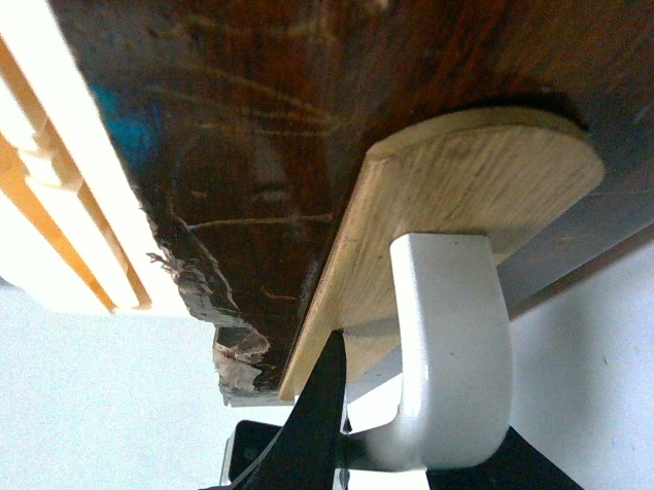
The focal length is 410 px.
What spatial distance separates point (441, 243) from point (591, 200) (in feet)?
0.108

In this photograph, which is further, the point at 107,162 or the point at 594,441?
the point at 594,441

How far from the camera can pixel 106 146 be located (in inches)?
2.90

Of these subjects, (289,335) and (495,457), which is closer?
(495,457)

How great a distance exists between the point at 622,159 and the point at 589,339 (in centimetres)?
19.4

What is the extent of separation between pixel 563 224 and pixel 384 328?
0.044m

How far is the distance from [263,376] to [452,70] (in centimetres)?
13.8

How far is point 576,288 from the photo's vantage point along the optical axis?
0.227 meters

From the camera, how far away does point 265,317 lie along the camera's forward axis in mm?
102

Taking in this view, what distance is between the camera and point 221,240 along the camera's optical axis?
7.2cm

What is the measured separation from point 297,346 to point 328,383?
1.63 inches

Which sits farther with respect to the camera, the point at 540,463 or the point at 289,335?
the point at 289,335

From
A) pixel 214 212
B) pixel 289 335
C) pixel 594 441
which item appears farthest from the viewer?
pixel 594 441

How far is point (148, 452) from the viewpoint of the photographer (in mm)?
597

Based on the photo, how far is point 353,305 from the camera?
0.085 meters

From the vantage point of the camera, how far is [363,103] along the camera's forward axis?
48 mm

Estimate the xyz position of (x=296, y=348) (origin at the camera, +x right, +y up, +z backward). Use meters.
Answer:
(-0.009, -0.030, -0.118)

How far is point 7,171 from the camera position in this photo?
8.3 centimetres

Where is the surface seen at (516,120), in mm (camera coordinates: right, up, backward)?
(21, 14, -46)

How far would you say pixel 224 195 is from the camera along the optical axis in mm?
62

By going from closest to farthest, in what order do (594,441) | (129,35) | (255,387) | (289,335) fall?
1. (129,35)
2. (289,335)
3. (255,387)
4. (594,441)

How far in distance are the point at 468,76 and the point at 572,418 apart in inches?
9.63

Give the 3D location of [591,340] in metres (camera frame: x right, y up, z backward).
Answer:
(0.141, -0.051, -0.216)
